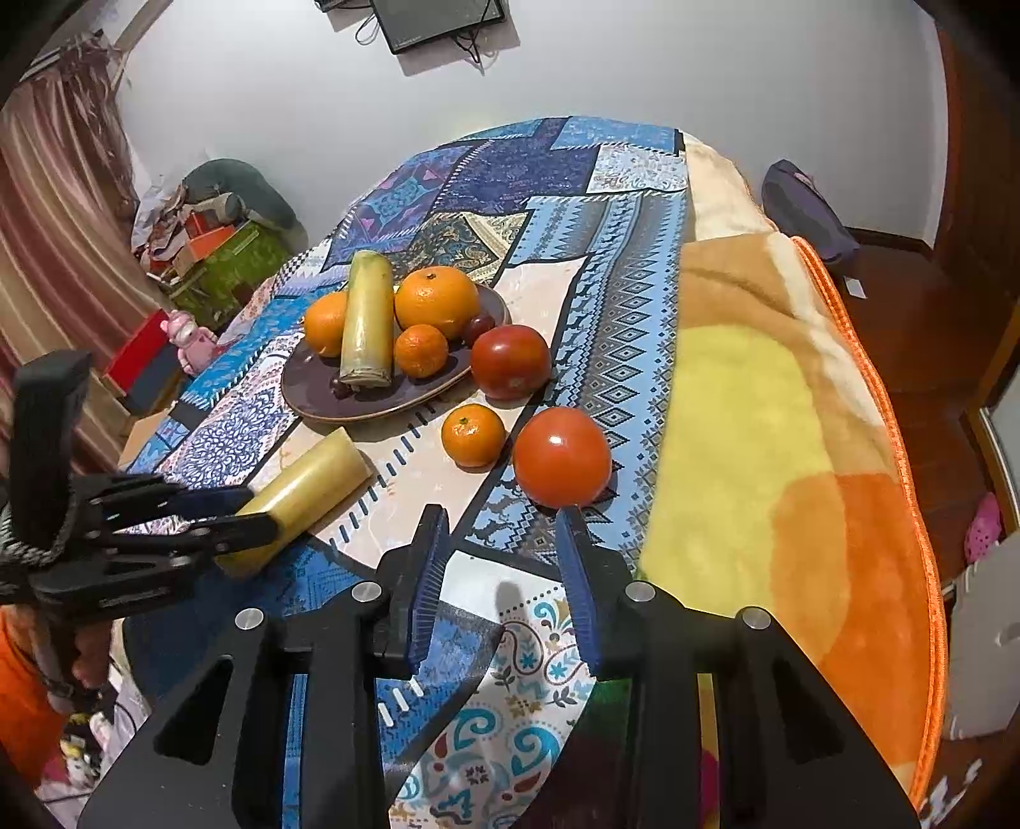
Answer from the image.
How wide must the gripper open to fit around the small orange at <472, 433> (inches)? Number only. 1.4
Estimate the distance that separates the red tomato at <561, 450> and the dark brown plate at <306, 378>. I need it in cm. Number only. 23.7
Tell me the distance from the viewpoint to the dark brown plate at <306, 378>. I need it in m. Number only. 0.305
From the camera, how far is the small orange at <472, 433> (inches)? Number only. 8.2
